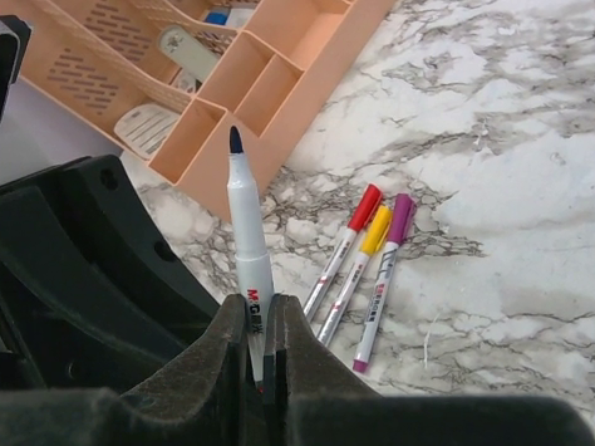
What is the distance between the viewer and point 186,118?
48.3cm

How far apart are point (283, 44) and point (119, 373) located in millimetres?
430

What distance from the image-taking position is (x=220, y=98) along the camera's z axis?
49.0 cm

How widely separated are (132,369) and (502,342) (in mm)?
242

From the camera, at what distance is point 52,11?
55.7 cm

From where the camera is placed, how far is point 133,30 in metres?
0.662

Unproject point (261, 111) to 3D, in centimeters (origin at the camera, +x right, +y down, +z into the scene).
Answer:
(-3.5, -10.8, 48.5)

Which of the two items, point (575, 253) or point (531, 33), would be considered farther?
point (531, 33)

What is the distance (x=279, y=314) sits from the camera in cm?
12.1

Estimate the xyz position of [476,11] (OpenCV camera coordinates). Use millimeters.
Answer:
(158, -187, 447)

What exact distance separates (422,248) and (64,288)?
0.279 metres

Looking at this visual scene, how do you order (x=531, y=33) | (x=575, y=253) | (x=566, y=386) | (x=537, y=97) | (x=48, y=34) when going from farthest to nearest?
(x=48, y=34)
(x=531, y=33)
(x=537, y=97)
(x=575, y=253)
(x=566, y=386)

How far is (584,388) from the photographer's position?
274 millimetres

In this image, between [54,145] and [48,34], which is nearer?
[48,34]

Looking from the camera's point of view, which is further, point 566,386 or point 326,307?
point 326,307

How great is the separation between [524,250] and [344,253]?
0.136 meters

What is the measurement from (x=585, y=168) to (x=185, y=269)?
11.03 inches

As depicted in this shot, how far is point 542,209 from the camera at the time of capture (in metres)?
0.333

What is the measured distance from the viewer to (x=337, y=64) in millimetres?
497

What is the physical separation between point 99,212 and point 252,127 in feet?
1.074

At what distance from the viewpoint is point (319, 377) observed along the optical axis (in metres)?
0.083

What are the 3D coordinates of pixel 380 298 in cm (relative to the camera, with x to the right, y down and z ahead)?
(6.1, 5.5, 36.3)

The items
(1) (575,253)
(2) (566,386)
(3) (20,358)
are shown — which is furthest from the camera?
(1) (575,253)
